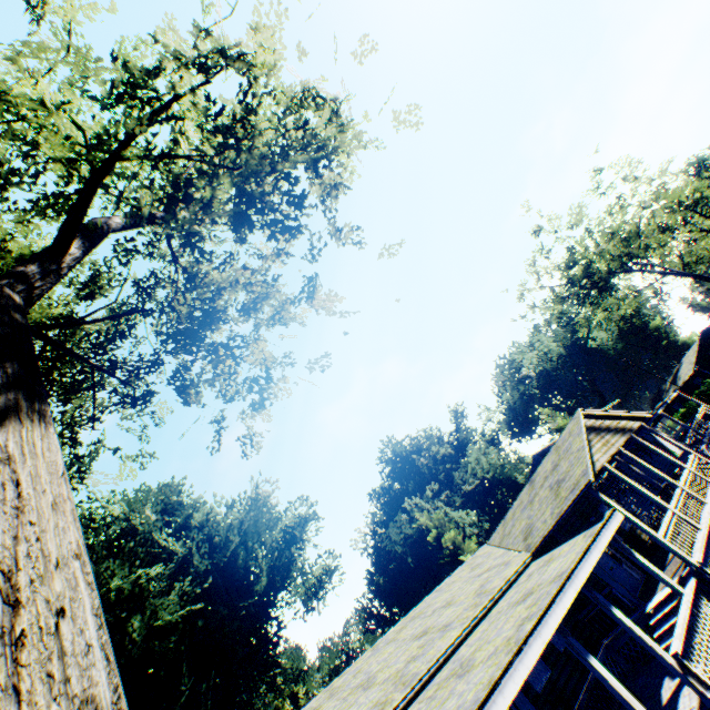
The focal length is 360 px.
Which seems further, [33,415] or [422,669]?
[422,669]

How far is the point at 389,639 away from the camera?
591 inches

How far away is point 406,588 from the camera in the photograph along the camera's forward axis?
4603 cm

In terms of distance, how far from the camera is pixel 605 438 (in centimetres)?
1703

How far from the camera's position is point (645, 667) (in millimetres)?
12336

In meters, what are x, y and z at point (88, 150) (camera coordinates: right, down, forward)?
(-3.74, -2.87, 4.97)

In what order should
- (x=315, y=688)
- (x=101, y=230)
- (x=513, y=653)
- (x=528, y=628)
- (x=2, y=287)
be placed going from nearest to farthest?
(x=2, y=287) < (x=101, y=230) < (x=513, y=653) < (x=528, y=628) < (x=315, y=688)

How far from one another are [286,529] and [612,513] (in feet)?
108

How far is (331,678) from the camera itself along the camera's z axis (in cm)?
6038

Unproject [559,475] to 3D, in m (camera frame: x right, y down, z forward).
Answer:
(9.00, 5.30, 15.62)

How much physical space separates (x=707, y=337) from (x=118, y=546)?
7699 centimetres

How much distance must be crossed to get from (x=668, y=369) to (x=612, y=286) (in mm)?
52467

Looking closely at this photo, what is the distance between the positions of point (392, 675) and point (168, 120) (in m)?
15.0

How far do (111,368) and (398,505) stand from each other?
50.1m

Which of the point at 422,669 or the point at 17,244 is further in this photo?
the point at 422,669

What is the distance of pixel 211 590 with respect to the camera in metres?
37.0

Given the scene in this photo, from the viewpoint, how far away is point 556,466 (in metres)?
16.6

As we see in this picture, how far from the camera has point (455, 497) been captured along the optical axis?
47656 mm

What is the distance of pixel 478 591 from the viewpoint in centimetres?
1377

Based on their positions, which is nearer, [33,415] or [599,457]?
[33,415]

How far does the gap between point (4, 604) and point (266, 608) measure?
45.7 m

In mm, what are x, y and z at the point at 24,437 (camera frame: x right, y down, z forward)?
(-1614, 404, 1736)

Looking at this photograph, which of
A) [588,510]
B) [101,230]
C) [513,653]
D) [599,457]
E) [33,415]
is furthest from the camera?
[588,510]
